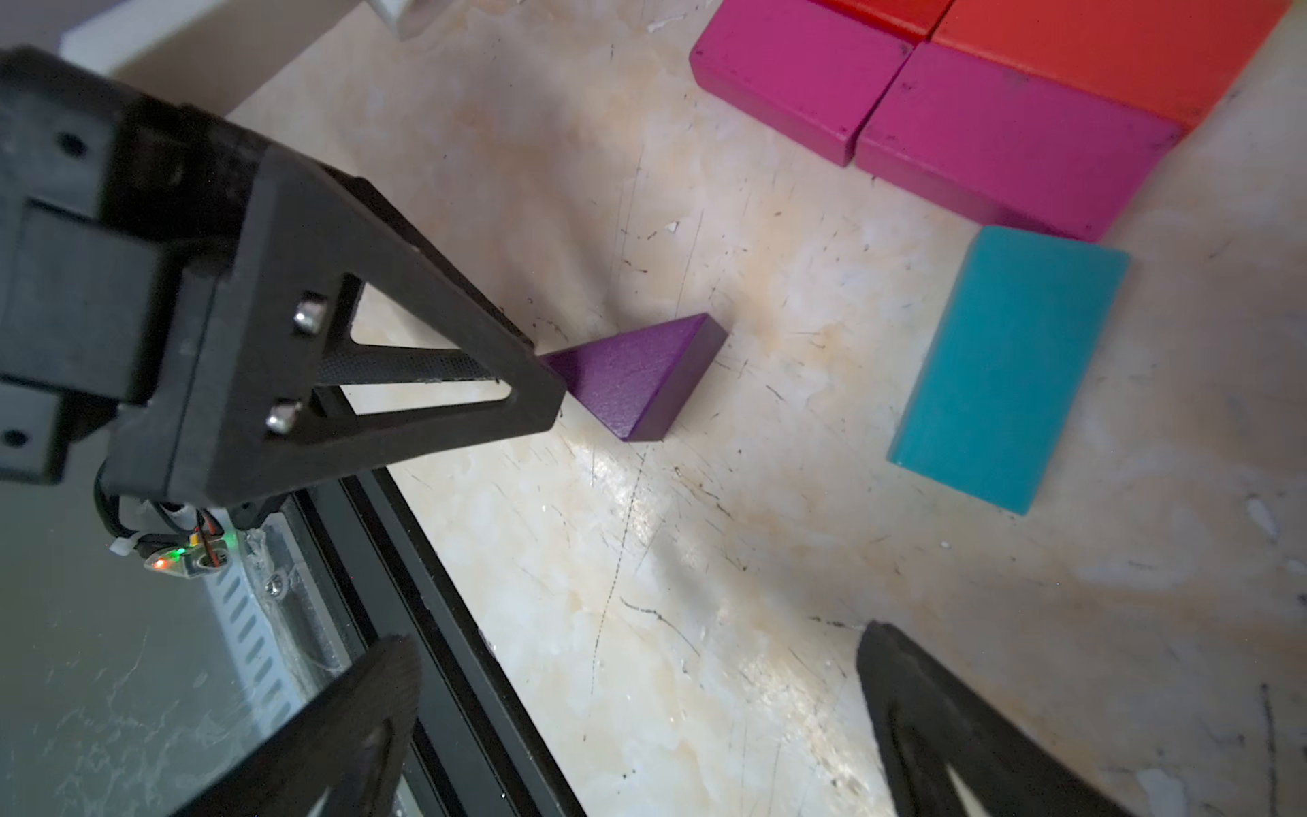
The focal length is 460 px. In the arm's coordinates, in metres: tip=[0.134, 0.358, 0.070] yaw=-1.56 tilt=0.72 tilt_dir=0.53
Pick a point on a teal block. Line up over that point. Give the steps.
Teal block: at (1005, 376)
Spot straight below the gripper: (710, 588)
Offset right in the picture: about 0.077 m
Offset up in the picture: about 0.057 m
Picture right, in the arm's axes = (cos(yaw), sin(yaw)) = (cos(-1.56), sin(-1.56)) = (0.011, -1.000)
Picture up, in the arm's axes = (-sin(yaw), cos(yaw)) = (1.000, 0.011)
Move = offset right * picture right + offset up * picture up = 0.077 * (0.011, -1.000) + 0.057 * (1.000, 0.011) = (0.058, -0.076) m
Goal = tip + move = (0.134, 0.358) + (0.058, -0.076) = (0.192, 0.282) m
Length of the move = sqrt(0.058^2 + (-0.076)^2) = 0.096 m
Lined up before moving (within 0.02 m)? 0.096 >= 0.02, so no
